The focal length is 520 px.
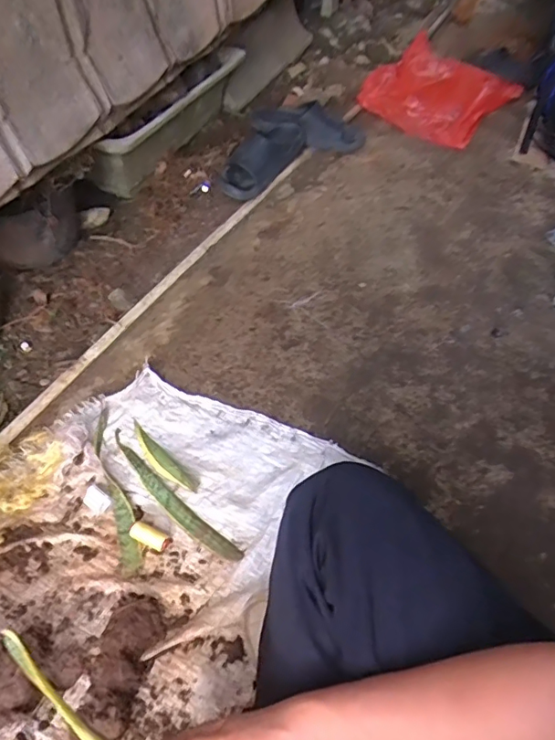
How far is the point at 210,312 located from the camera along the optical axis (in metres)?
0.994

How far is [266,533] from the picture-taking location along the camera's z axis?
74.5cm

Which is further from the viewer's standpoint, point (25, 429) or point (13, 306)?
point (13, 306)

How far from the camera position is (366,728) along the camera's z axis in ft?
1.343

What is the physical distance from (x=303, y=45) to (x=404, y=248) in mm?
760

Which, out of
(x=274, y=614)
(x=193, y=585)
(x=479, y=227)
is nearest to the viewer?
(x=274, y=614)

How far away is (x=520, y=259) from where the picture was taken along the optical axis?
117.0cm

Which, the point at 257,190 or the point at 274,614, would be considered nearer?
the point at 274,614

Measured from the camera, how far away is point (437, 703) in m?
0.396

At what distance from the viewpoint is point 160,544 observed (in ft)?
2.378

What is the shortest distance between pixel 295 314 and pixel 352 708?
0.710 m

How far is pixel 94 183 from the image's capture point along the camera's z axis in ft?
3.665

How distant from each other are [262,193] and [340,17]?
0.690m

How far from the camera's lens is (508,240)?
1.215 meters

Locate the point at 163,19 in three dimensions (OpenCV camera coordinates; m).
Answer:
(-0.200, -0.616, 0.908)

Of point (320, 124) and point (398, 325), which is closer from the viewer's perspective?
point (398, 325)

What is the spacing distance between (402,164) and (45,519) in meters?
1.131

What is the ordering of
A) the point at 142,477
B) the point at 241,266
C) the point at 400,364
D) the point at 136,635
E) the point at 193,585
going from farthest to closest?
1. the point at 241,266
2. the point at 400,364
3. the point at 142,477
4. the point at 193,585
5. the point at 136,635

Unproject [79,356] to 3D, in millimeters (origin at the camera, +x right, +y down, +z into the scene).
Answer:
(-352, -24, 920)

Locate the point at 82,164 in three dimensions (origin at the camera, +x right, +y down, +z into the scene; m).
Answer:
(-0.347, -0.364, 0.918)

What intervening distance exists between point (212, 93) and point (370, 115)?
45.3cm

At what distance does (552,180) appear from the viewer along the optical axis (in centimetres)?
138.9

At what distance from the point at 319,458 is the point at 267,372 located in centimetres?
19.7
